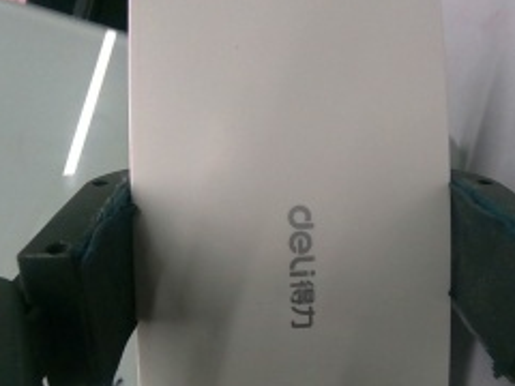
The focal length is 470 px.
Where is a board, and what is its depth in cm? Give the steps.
Location: (288, 104)
Edge pixels: (138, 231), (447, 231)
Apparent size = 447 - 138 = 309 px
Physical size: about 5.7 cm
Depth = focal length * physical size / apparent size = 470 * 5.7 / 309 = 8.7 cm
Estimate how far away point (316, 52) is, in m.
0.082
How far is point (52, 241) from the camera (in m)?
0.064
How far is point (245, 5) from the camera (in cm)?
8.1
